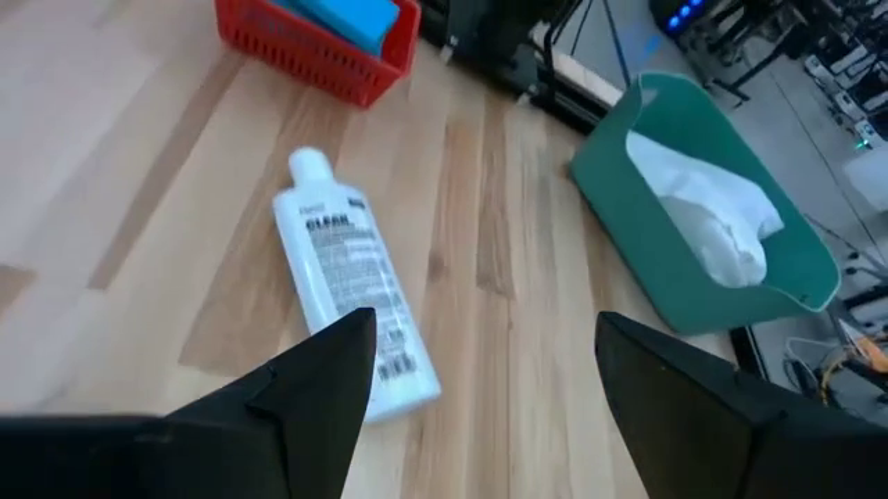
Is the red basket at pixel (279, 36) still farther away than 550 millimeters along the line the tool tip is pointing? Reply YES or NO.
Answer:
NO
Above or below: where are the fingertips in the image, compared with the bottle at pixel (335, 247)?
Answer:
Below
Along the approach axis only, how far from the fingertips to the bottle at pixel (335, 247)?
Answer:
160 millimeters
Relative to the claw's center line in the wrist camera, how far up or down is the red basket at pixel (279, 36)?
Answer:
Up by 89 millimeters
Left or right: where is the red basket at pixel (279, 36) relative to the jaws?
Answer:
Left
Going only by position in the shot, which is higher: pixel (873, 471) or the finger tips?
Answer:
The finger tips
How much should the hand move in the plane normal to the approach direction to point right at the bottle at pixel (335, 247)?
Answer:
Left by 77 millimeters, down by 37 millimeters
